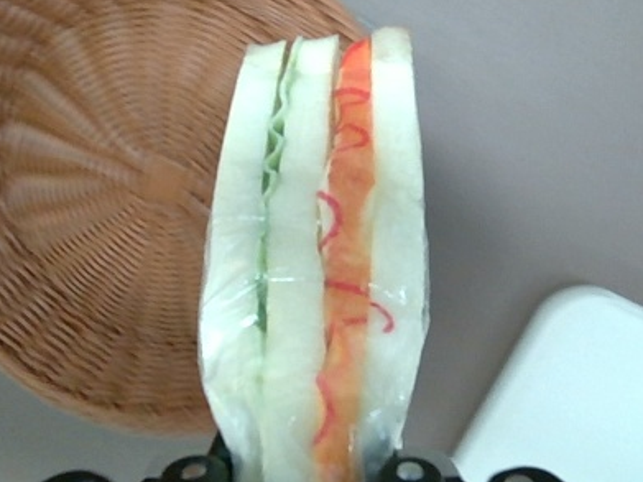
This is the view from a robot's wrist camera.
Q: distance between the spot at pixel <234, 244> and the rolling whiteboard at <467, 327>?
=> I don't see a rolling whiteboard.
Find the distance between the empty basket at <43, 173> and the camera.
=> Around 0.406 m
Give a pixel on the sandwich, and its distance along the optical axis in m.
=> <314, 288>, 0.131 m
